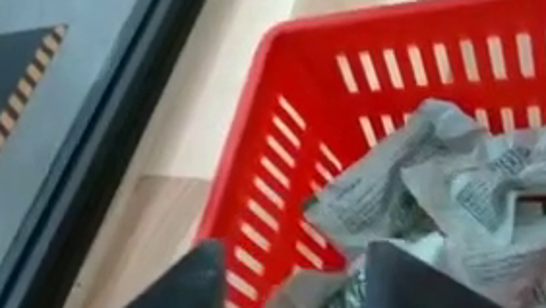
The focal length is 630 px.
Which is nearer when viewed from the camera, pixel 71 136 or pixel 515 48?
pixel 515 48

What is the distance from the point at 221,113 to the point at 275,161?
0.086m

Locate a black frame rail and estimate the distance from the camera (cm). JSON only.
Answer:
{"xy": [140, 95], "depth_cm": 27.3}

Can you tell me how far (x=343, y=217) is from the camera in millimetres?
179

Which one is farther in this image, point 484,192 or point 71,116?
point 71,116

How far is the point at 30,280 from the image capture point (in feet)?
0.745

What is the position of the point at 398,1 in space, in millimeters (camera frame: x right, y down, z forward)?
(50, -61, 255)

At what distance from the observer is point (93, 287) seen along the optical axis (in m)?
0.234

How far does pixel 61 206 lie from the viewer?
244 millimetres

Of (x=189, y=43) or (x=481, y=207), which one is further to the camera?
(x=189, y=43)

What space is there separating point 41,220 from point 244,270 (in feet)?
0.383

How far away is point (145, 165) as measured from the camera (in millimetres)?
260

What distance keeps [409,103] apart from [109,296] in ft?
0.420

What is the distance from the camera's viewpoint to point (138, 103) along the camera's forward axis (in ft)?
0.895

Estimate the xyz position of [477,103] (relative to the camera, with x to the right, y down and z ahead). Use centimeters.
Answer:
(5.7, -1.4, 18.1)

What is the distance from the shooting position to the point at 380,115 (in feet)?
0.637

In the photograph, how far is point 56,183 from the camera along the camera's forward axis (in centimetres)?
25.0

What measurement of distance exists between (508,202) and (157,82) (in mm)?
168
